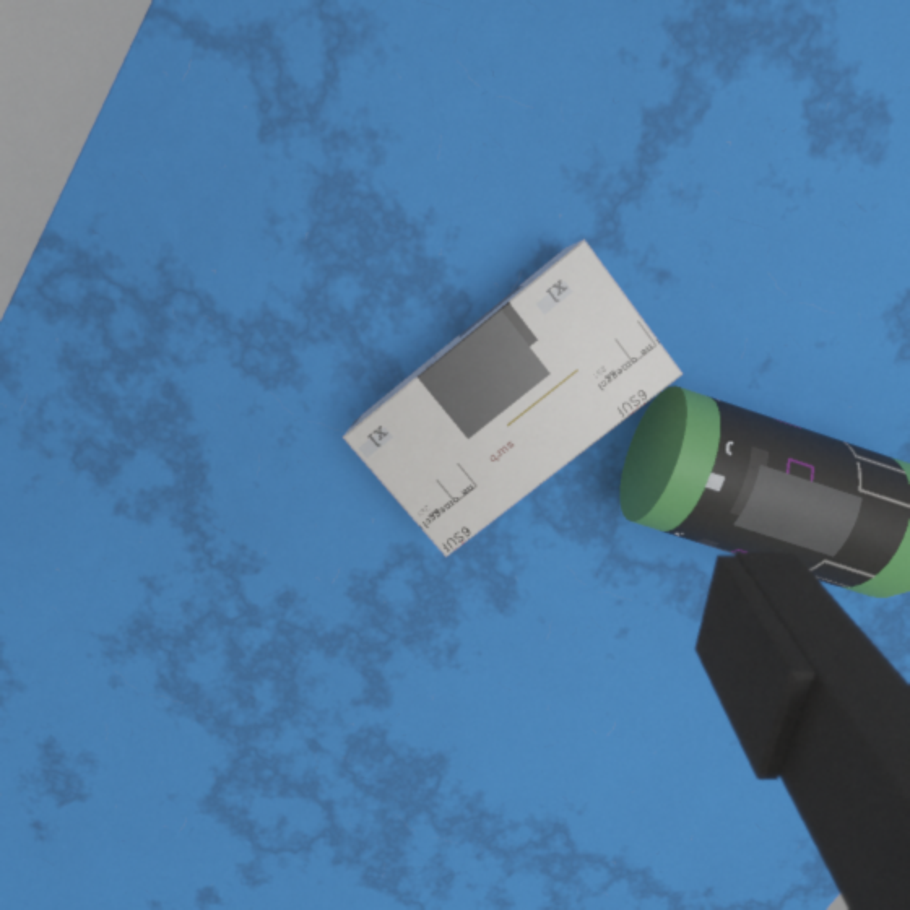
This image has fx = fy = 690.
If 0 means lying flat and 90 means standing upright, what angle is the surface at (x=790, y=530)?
17°.
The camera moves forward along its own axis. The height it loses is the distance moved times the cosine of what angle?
12°.
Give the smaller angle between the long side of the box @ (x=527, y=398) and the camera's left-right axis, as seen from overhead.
39°.
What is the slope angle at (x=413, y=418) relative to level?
0°.
